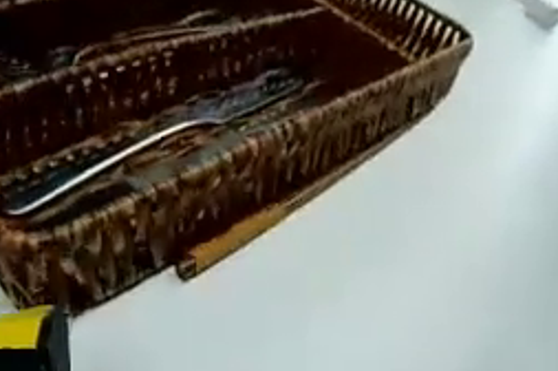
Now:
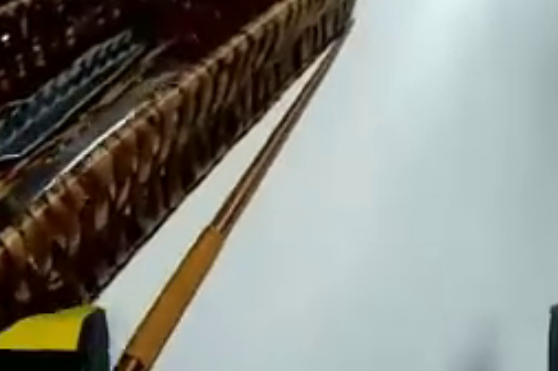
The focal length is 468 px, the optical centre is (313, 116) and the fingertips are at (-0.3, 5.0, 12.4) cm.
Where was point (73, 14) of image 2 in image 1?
[266, 45]
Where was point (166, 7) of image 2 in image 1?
[326, 58]
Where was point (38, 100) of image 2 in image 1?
[232, 94]
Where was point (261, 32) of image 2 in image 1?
[388, 85]
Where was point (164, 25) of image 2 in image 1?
[321, 69]
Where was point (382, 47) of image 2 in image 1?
[470, 118]
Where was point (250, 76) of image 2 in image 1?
[381, 110]
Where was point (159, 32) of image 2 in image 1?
[317, 73]
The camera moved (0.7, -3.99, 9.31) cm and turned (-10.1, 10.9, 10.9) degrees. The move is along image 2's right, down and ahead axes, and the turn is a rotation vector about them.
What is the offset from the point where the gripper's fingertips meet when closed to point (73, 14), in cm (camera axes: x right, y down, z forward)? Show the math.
In image 1: (266, 45)
Lens distortion: too large to triangulate
Depth ≈ 18.2 cm
Right of the camera ≈ -10.5 cm
Down from the camera ≈ -4.5 cm
From the fingertips = (right, down, depth) - fingertips = (-10.5, -4.5, 18.2) - (-0.3, 5.0, 12.4) = (-10.2, -9.5, 5.8) cm
Between the fingers? no
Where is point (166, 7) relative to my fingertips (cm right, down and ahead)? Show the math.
In image 1: (326, 58)
Lens distortion: too large to triangulate
Depth ≈ 22.2 cm
Right of the camera ≈ -7.4 cm
Down from the camera ≈ -5.4 cm
From the fingertips = (right, down, depth) - fingertips = (-7.4, -5.4, 22.2) - (-0.3, 5.0, 12.4) = (-7.1, -10.4, 9.8) cm
Between the fingers? no
